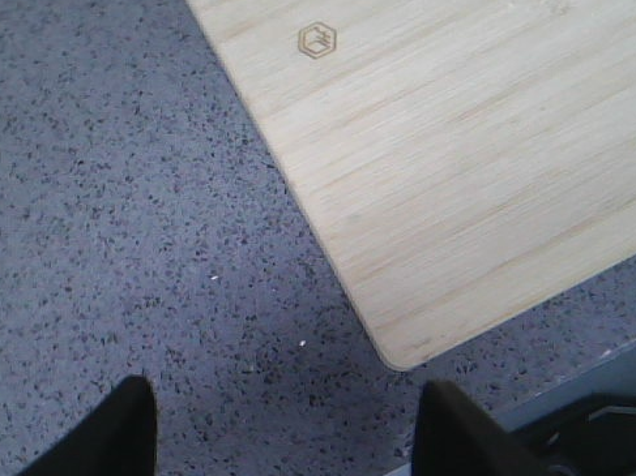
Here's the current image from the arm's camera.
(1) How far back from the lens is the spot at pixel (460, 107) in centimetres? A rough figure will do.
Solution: 27
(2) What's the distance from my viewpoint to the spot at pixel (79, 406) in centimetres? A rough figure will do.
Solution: 25
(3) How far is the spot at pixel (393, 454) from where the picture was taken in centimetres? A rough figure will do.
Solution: 25
